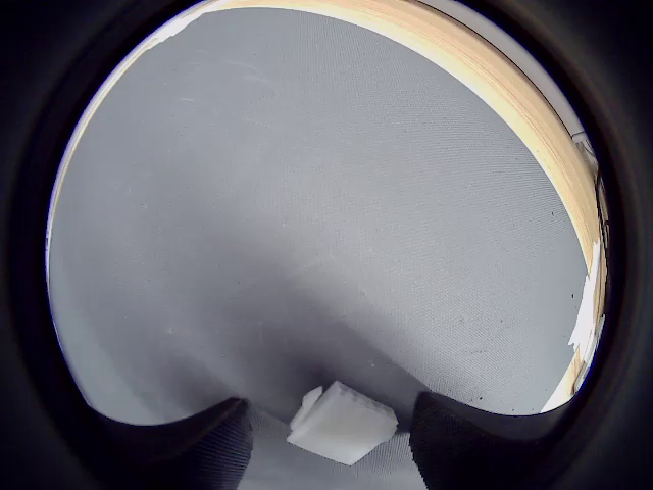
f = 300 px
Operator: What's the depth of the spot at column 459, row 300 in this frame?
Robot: I'd estimate 76 millimeters.
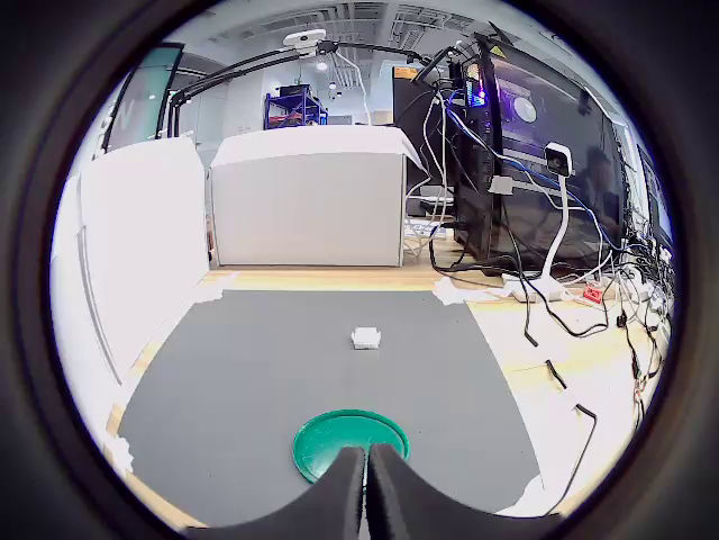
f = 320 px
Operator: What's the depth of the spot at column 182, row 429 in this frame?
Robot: I'd estimate 194 millimeters.
